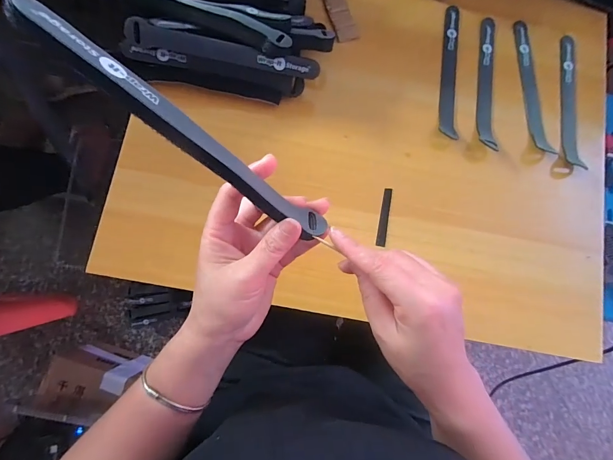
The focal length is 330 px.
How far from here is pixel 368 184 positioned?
0.402 meters

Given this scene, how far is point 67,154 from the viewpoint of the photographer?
2.399 ft

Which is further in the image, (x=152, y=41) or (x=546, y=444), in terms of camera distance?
(x=546, y=444)

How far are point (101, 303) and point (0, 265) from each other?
0.922ft

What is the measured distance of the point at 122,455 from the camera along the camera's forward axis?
239 mm

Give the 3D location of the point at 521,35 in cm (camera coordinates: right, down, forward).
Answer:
(30.8, -27.8, 46.5)

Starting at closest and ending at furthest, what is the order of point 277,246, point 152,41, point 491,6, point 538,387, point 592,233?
1. point 277,246
2. point 152,41
3. point 592,233
4. point 491,6
5. point 538,387

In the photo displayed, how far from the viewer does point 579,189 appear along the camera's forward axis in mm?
416

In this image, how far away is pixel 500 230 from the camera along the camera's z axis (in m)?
0.422

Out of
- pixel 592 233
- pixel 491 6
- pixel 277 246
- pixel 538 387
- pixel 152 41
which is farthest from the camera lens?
pixel 538 387

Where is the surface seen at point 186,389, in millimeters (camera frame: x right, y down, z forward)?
(-89, 118, 242)

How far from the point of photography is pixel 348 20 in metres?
0.438

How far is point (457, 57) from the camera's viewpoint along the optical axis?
446mm

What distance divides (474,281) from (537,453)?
0.864 m

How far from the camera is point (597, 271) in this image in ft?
1.307

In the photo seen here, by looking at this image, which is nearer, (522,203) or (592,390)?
(522,203)

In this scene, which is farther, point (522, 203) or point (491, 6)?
point (491, 6)

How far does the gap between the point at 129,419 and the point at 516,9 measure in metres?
0.684

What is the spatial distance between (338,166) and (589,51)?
41.3 centimetres

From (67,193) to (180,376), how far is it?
694 mm

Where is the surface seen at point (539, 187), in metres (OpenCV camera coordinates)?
(0.304, -0.055, 0.426)

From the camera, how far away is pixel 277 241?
22.4 centimetres

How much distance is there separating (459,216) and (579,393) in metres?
0.902
